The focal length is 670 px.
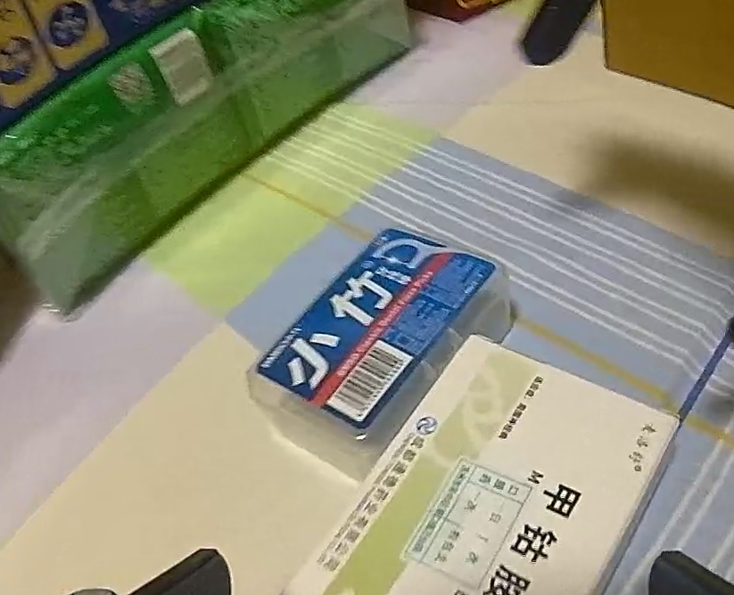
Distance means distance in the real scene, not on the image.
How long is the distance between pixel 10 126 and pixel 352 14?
0.191 metres

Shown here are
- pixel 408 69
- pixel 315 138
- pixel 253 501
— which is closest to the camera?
pixel 253 501

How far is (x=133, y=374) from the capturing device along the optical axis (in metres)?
0.265

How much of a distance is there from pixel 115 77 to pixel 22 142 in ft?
0.164

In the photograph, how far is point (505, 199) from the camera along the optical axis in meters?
0.285

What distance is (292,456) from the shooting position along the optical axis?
0.723 feet

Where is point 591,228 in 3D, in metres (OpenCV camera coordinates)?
(0.091, -0.030, 0.262)

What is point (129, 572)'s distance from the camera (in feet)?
0.664

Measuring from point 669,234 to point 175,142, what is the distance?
0.226m

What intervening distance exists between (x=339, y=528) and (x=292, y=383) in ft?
0.164

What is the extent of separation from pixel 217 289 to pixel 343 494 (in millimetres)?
122

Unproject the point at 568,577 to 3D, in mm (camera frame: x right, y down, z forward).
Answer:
(49, 68, 146)

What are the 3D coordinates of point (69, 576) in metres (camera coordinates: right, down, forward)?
(-0.110, 0.095, 0.206)

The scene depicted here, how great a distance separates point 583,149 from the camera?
0.982 ft

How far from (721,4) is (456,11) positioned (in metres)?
0.193

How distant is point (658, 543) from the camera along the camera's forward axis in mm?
169

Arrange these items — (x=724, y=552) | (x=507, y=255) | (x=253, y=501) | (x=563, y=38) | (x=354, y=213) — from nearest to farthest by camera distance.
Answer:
(x=724, y=552) < (x=563, y=38) < (x=253, y=501) < (x=507, y=255) < (x=354, y=213)

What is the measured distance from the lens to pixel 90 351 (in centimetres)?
28.3

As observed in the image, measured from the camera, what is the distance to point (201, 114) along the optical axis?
12.21 inches

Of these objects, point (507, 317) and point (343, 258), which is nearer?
point (507, 317)

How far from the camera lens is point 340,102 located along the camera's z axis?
375 mm

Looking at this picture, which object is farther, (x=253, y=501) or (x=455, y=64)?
(x=455, y=64)

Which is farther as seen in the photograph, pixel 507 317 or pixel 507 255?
pixel 507 255
